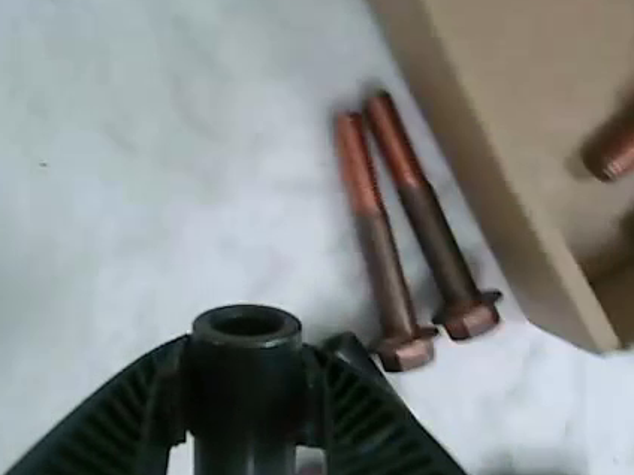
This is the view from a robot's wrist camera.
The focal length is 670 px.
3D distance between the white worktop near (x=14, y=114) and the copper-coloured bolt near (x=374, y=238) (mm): 105
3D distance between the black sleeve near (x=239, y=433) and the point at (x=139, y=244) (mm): 88
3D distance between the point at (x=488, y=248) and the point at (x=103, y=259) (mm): 112
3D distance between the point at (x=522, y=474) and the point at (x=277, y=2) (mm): 155
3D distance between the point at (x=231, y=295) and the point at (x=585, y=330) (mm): 94
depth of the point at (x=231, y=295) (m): 0.193
